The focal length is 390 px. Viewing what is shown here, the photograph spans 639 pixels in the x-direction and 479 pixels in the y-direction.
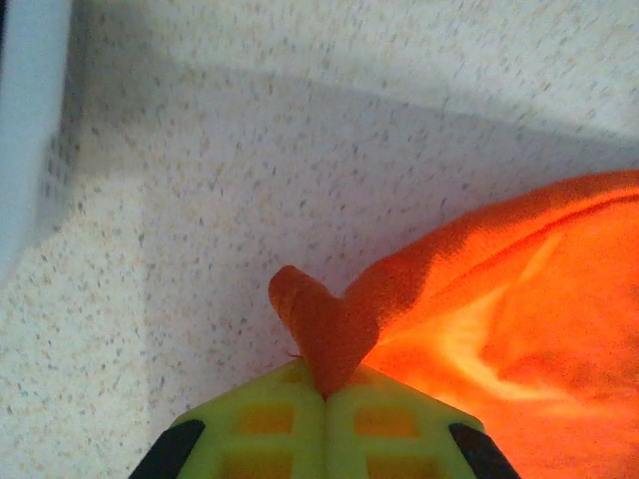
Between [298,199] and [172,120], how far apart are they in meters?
0.085

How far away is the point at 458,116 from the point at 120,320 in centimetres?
23.3

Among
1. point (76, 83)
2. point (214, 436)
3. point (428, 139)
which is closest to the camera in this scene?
point (214, 436)

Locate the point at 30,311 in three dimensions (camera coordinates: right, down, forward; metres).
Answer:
(-0.154, 0.039, 0.204)

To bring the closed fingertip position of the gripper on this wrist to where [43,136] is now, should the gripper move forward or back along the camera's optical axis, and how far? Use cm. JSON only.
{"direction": "forward", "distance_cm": 2.1}

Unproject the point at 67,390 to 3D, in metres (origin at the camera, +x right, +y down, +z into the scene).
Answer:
(-0.134, 0.081, 0.204)

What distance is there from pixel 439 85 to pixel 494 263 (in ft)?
0.381

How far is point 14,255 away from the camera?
4.39 inches

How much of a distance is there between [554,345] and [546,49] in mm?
191

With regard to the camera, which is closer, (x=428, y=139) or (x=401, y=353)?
(x=401, y=353)

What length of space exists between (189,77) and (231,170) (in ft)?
0.196

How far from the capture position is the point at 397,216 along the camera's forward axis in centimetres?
23.4

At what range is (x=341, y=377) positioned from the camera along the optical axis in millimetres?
80

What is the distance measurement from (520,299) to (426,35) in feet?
0.567

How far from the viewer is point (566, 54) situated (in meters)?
0.257

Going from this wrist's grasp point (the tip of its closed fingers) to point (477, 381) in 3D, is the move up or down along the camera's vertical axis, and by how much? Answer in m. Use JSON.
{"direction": "down", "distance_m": 0.046}

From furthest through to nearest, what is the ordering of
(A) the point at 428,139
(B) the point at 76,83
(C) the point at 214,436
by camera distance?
(A) the point at 428,139 → (B) the point at 76,83 → (C) the point at 214,436

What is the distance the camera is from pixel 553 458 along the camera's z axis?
8.95 inches

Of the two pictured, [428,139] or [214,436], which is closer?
[214,436]

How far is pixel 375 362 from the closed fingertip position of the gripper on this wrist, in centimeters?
11.8

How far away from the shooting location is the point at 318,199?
22.8cm

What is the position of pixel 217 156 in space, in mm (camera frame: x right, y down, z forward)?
(-59, -48, 223)

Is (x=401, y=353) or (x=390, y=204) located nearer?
(x=401, y=353)

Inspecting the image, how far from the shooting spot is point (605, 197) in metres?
0.224

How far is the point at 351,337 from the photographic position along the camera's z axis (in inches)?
3.23

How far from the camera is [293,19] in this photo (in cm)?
23.4

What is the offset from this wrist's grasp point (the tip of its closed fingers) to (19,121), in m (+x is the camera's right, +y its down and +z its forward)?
(-0.089, -0.069, 0.019)
